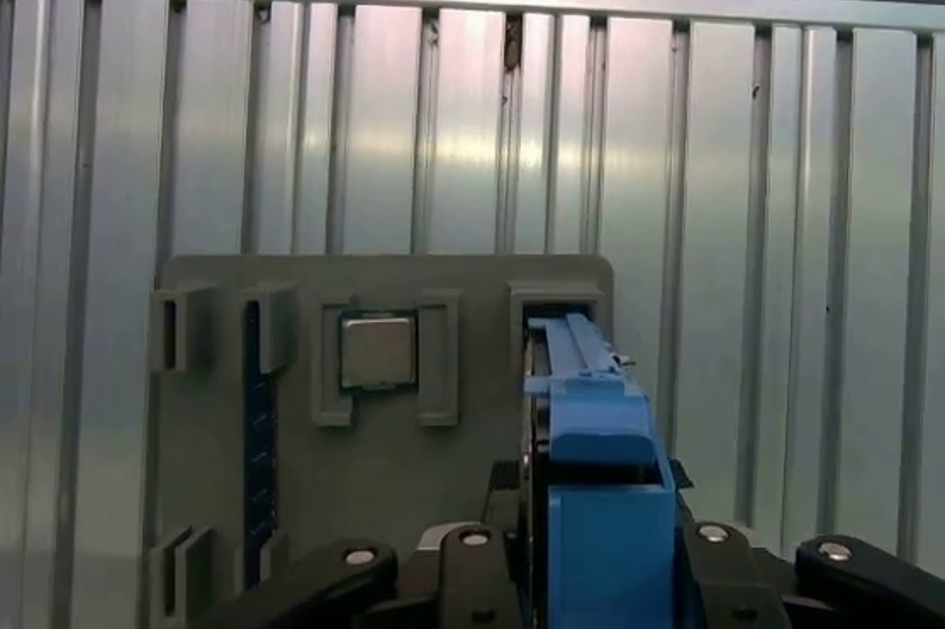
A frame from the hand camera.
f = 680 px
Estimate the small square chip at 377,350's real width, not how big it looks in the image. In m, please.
Roughly 0.032 metres.

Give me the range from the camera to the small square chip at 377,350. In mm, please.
Around 300 millimetres.

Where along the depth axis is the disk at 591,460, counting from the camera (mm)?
114 millimetres from the camera.

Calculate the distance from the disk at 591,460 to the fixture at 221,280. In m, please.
Around 0.248 metres, point to point.

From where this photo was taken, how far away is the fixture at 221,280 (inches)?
Depth: 12.1 inches.

